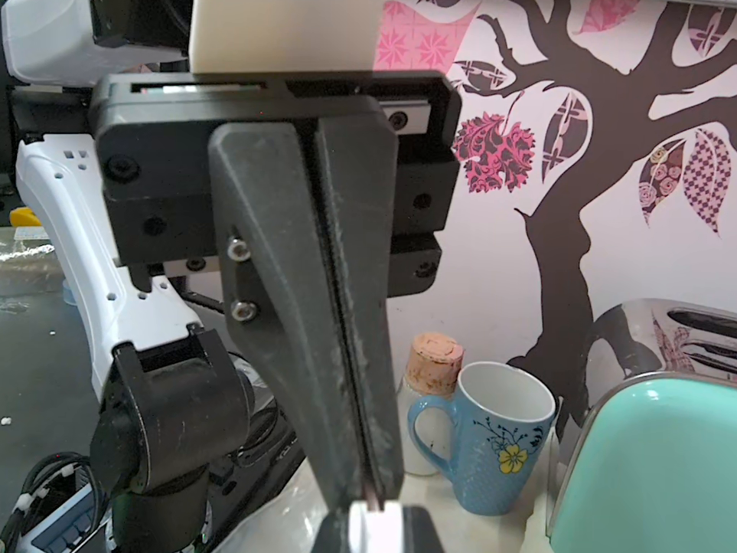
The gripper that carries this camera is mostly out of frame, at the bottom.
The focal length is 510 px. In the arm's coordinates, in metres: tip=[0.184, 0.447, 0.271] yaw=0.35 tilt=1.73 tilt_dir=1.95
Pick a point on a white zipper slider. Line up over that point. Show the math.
White zipper slider: at (378, 533)
Spot straight below the gripper: (381, 542)
Offset right in the picture ≈ -0.003 m
Offset up in the picture ≈ -0.008 m
Picture right, in the arm's axes = (cos(yaw), sin(yaw)) = (cos(0.35), sin(0.35)) = (0.939, 0.343)
Picture up, in the arm's axes = (-sin(yaw), cos(yaw)) = (-0.343, 0.939)
Move = offset right × picture right + offset up × picture up = -0.003 × (0.939, 0.343) + (-0.008) × (-0.343, 0.939) = (0.000, -0.009) m
Goal = tip + move = (0.184, 0.447) + (0.000, -0.009) = (0.184, 0.438) m
Distance to move = √(0.000² + (-0.009)²) = 0.009 m
Lined up to begin with (within 0.02 m)? 0.009 < 0.02, so yes
